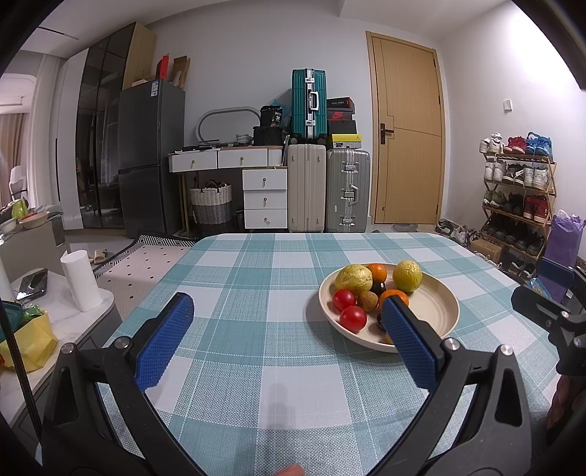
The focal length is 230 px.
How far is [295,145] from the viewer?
1.686 meters

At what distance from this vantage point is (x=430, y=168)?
96.78 inches

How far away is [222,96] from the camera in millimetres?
2065

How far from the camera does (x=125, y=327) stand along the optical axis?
0.798 feet

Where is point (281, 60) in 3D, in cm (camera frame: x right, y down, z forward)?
(-12.0, -201.8, 197.7)

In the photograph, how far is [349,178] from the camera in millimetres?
1794

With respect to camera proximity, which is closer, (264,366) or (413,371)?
(413,371)

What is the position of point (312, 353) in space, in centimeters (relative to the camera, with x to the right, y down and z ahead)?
(2.4, 14.1, 24.9)

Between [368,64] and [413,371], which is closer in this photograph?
[413,371]

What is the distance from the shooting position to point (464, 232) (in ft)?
6.147

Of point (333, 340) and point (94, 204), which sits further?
point (94, 204)

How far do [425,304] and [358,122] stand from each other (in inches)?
97.46

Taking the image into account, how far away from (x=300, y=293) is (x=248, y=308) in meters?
0.094

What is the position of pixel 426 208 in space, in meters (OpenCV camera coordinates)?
(1.781, -0.376, 2.625)

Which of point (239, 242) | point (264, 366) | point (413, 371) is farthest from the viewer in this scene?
point (239, 242)

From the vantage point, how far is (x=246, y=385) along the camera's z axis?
0.199m

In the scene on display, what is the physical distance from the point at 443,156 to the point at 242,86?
8.754ft

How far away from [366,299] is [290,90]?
247.7 cm

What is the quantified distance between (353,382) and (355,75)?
286.8cm

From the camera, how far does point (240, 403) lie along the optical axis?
0.176 meters

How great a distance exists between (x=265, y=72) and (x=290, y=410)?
8.992 ft

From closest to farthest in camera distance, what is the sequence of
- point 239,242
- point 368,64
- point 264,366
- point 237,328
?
1. point 264,366
2. point 237,328
3. point 239,242
4. point 368,64

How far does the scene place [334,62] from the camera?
79.33 inches
